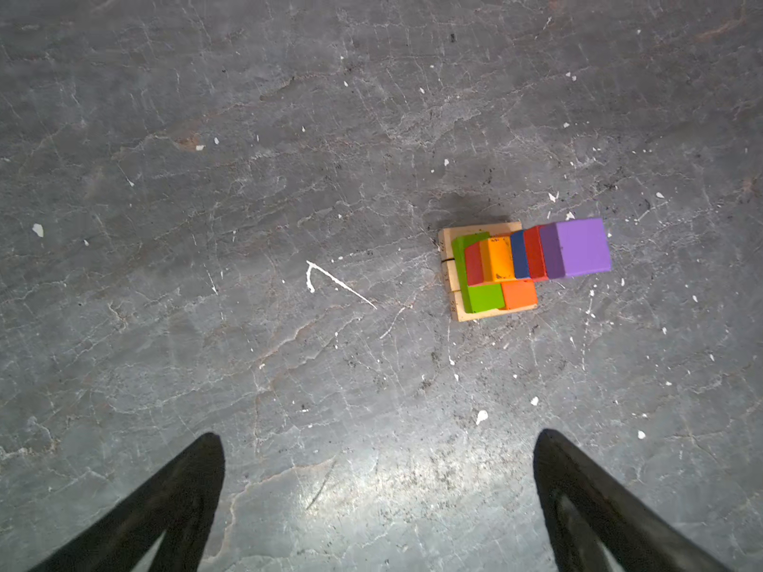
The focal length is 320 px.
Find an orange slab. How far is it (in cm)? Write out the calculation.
Position in the image: (496, 247)
Edge pixels: (493, 237), (499, 282)
Span in the image = sqrt((499 - 493)^2 + (282 - 237)^2) = 45 px
Real span: about 3.0 cm
Depth = focal length * real span / span in the image = 320 * 3.0 / 45 = 21.3 cm
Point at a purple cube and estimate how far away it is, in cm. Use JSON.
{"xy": [582, 235], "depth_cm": 17.9}
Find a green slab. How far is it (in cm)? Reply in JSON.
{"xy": [483, 299], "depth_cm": 26.1}
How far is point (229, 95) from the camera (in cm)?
27.8
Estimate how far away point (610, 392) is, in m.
0.301
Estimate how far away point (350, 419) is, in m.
0.262
